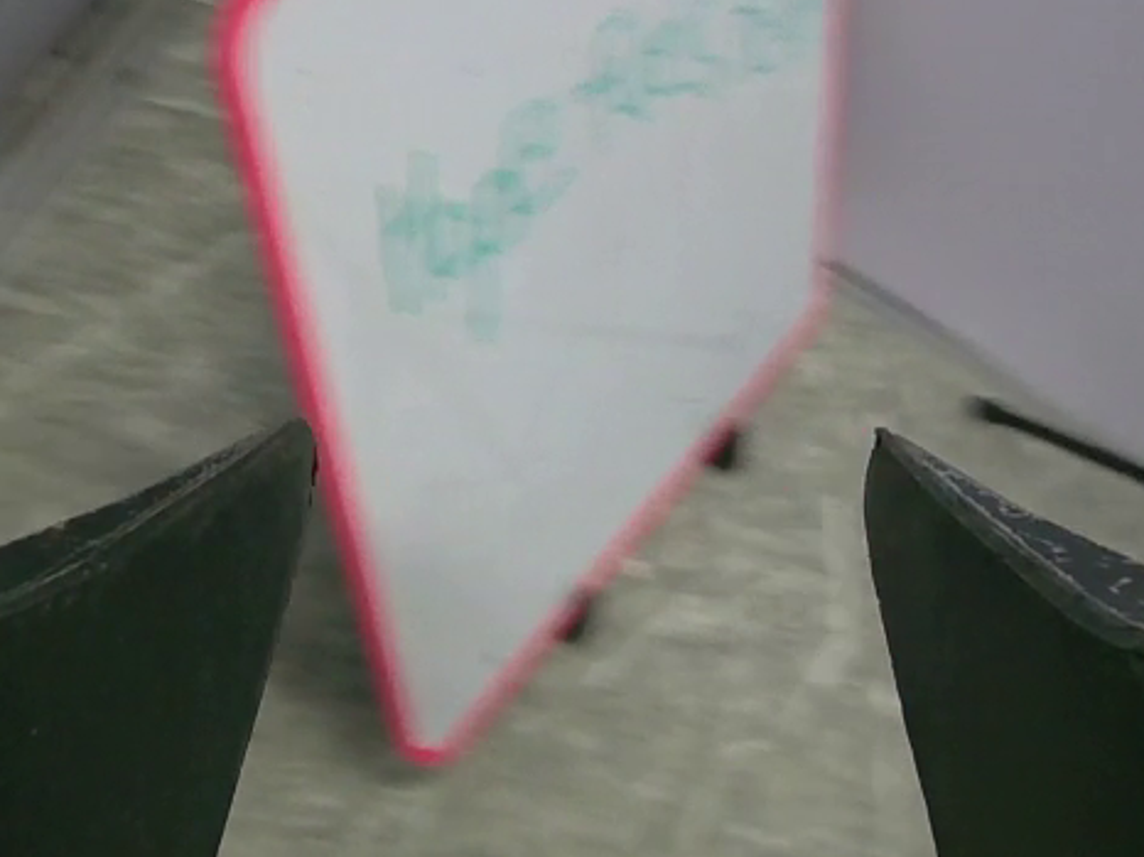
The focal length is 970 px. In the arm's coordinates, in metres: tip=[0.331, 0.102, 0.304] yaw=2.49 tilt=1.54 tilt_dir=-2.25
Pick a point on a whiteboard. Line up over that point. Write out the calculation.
Whiteboard: pixel (536, 126)
Spot straight below the gripper: (201, 796)
Offset right in the picture ~ 0.028 m
Offset up in the picture ~ 0.192 m
Picture right, in the arm's axes = (cos(yaw), sin(yaw)) = (cos(2.49), sin(2.49)) = (-0.795, 0.606)
Picture up, in the arm's axes = (-sin(yaw), cos(yaw)) = (-0.606, -0.795)
Move = offset right * picture right + offset up * picture up = 0.028 * (-0.795, 0.606) + 0.192 * (-0.606, -0.795) = (-0.139, -0.136) m
New position = tip + move = (0.331, 0.102) + (-0.139, -0.136) = (0.192, -0.034) m
Length of the move = sqrt((-0.139)**2 + (-0.136)**2) = 0.194 m
Already lined up (within 0.02 m)? 0.194 >= 0.02, so no
